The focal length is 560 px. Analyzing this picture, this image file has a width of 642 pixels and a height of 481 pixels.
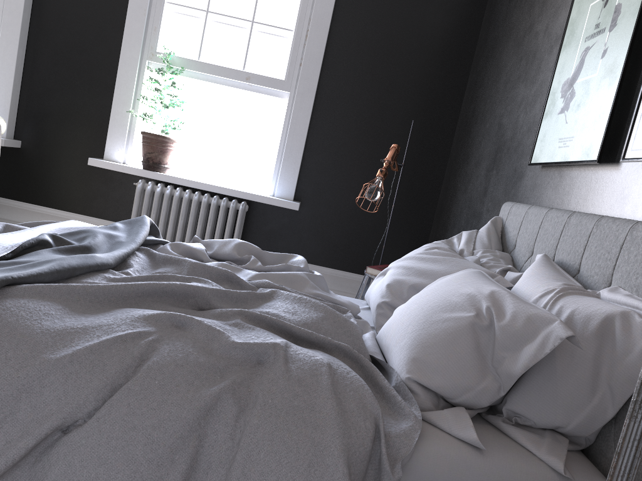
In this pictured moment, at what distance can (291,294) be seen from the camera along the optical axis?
2.18m

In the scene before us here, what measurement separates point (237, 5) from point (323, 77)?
102 centimetres

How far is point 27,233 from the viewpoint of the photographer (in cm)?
242

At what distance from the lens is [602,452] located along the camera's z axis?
5.48ft

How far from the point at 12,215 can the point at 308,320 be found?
15.2 feet

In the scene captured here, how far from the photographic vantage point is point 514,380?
1608 mm

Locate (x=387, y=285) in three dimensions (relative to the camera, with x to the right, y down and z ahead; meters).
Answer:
(0.31, 0.16, 2.57)

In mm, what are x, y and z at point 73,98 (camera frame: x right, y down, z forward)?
(-2379, -1469, 5334)

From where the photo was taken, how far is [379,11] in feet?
17.1

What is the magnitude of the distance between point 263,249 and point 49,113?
2435mm

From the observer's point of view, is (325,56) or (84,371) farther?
(325,56)

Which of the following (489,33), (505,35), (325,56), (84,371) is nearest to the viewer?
(84,371)

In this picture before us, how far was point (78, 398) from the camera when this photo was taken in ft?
4.61

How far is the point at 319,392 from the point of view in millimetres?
1528

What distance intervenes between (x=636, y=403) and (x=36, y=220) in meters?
5.73

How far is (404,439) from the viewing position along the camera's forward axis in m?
1.50

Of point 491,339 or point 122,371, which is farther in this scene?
point 491,339

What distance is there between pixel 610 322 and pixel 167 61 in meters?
4.45

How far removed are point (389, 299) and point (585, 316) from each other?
972 millimetres

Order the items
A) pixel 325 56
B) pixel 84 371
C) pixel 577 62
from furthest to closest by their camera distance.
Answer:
pixel 325 56 > pixel 577 62 > pixel 84 371

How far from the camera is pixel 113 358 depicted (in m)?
1.50

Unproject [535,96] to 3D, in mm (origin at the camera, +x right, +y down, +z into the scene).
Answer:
(1313, -948, 3400)

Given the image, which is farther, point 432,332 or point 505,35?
point 505,35
